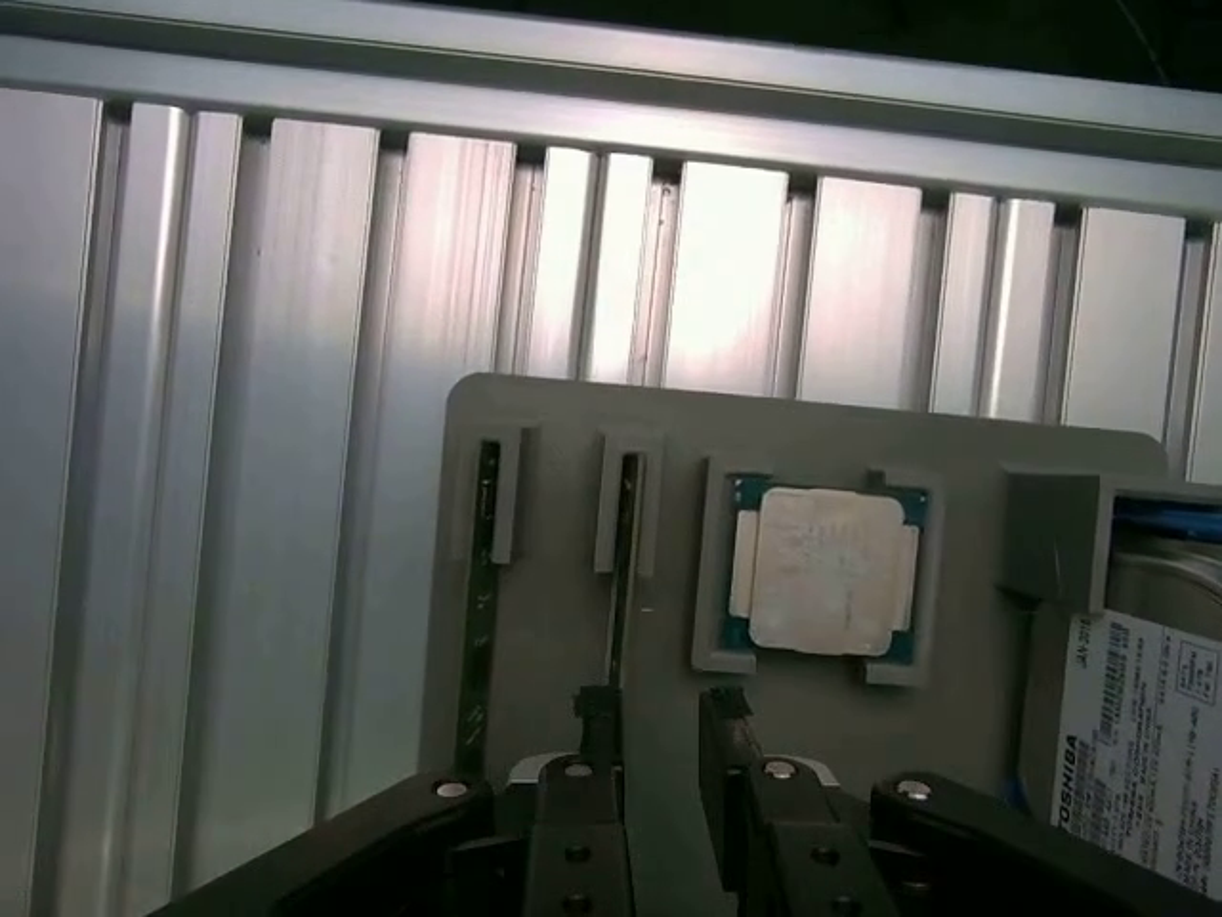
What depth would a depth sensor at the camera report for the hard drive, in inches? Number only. 6.3
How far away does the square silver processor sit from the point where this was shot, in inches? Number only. 7.8
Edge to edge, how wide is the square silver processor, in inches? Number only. 1.8
